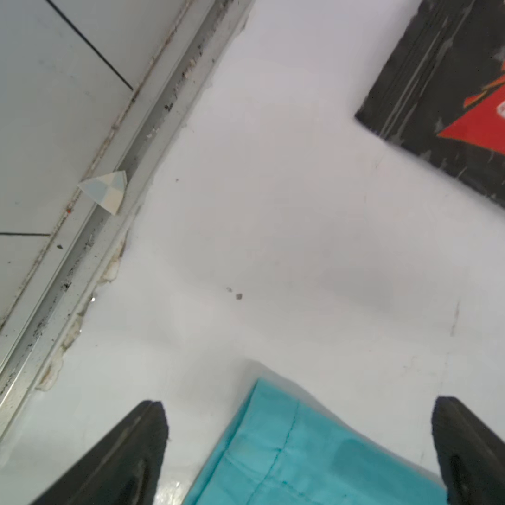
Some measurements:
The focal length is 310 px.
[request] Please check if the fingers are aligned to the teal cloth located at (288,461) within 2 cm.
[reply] no
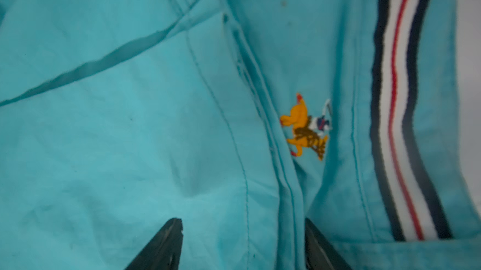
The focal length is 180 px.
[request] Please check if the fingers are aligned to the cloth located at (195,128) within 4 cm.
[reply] no
